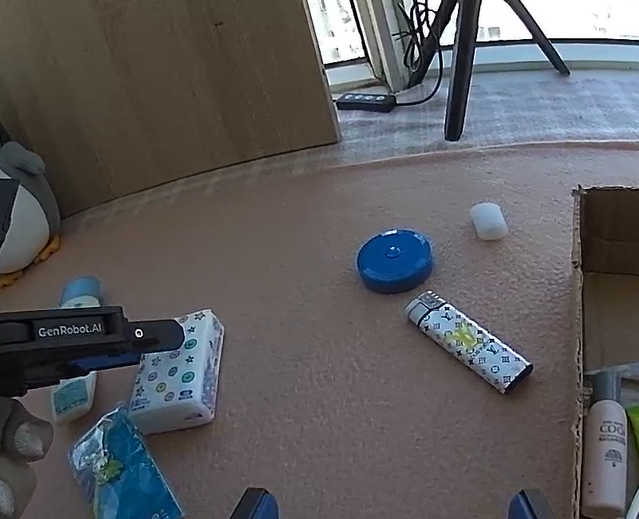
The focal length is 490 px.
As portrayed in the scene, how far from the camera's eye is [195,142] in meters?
0.519

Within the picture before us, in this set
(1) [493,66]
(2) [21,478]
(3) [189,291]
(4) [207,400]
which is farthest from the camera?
(1) [493,66]

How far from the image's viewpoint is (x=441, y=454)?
22.6 cm

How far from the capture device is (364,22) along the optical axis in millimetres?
512

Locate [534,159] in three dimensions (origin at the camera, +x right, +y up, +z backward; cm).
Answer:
(17.4, 9.0, -37.9)

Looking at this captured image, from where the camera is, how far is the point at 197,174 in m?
0.542

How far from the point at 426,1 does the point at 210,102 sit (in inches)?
9.67

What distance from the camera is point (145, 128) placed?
1.703 feet

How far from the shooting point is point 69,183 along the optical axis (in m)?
0.579

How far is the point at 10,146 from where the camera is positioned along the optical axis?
1.651 feet

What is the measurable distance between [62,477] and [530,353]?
325 millimetres

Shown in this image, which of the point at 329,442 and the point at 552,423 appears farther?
the point at 329,442

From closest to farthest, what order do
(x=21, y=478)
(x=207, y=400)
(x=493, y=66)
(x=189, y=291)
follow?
(x=21, y=478), (x=207, y=400), (x=189, y=291), (x=493, y=66)

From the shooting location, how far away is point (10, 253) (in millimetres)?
516

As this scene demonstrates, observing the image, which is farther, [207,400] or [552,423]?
[207,400]

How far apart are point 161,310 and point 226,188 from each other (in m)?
0.158

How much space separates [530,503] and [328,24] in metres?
0.605

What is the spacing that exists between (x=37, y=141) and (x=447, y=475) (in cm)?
60.6

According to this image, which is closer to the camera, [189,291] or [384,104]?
[189,291]

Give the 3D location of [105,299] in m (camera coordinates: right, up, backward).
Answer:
(-0.199, -0.028, -0.428)

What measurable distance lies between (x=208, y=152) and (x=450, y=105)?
0.256m

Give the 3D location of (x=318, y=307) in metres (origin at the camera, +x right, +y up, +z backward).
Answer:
(-0.001, -0.032, -0.328)

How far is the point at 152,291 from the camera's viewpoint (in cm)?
40.8
